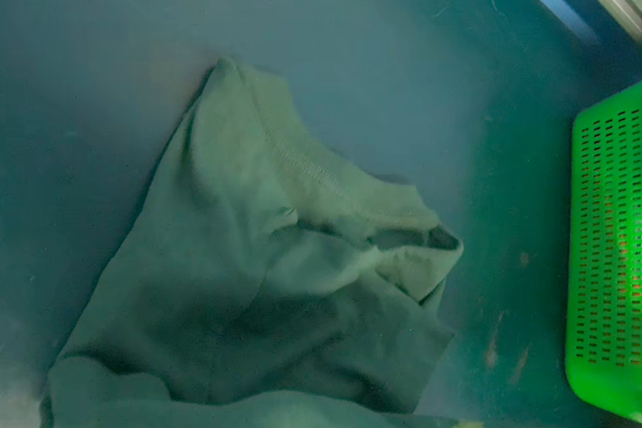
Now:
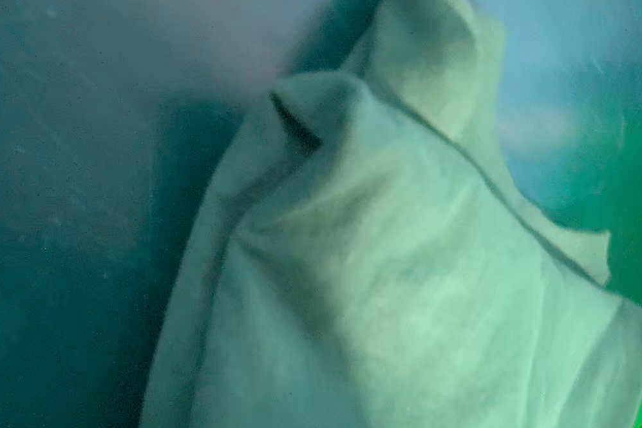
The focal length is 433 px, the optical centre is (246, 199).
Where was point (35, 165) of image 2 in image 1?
[108, 102]
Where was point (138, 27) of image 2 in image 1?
[136, 63]
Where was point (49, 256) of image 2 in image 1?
[113, 131]
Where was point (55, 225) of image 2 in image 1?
[114, 122]
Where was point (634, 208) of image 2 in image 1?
[483, 160]
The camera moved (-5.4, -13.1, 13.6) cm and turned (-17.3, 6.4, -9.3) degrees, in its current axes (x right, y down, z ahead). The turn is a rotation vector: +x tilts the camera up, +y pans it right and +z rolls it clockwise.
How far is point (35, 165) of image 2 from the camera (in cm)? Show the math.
In image 1: (108, 102)
Lens distortion: small, but non-square pixels can throw off triangulation
Depth ≈ 7.5 cm
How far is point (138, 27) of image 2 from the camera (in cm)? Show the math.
In image 1: (136, 63)
Lens distortion: small, but non-square pixels can throw off triangulation
Depth ≈ 8.0 cm
